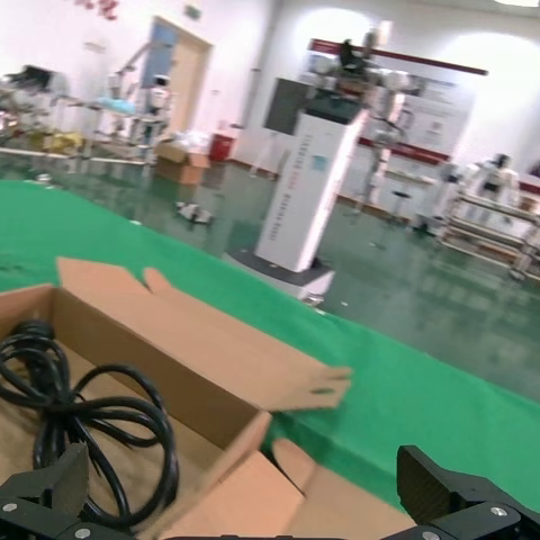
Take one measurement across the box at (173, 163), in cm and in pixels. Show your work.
Actual size: about 60.5 cm
Edge pixels: (157, 158), (203, 173)
Size in the image = sqrt((203 - 157)^2 + (173 - 158)^2) = 48 px
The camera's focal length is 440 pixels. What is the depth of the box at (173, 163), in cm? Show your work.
Distance = focal length * actual size / size in the image = 440 * 60.5 / 48 = 554.6 cm
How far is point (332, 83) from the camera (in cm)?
240.1
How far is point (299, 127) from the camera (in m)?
2.33
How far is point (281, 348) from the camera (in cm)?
54.5
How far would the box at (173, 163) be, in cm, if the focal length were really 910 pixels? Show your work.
Distance = focal length * actual size / size in the image = 910 * 60.5 / 48 = 1147.0 cm
